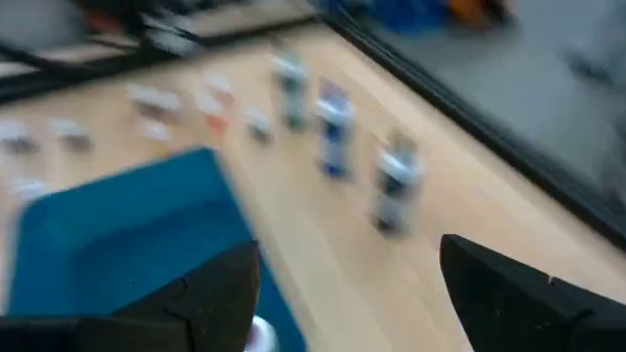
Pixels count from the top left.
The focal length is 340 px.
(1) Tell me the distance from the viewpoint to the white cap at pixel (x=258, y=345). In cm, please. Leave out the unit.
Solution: 27.5
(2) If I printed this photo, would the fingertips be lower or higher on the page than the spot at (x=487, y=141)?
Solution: lower
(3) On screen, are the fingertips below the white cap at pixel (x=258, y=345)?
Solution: no
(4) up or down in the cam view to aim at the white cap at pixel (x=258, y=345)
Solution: down
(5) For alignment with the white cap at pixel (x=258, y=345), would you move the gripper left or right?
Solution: left
